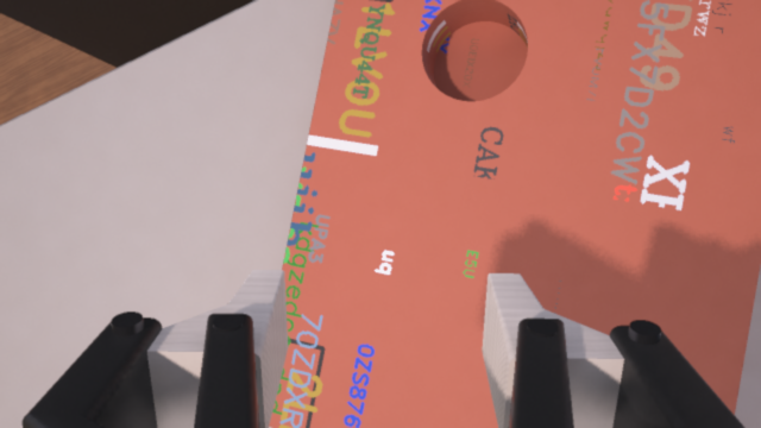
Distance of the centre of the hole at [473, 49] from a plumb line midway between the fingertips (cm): 9.6
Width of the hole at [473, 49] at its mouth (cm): 4.2
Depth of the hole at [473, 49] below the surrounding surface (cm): 2.7
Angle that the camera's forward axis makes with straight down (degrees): 15
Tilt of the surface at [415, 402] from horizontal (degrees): 0
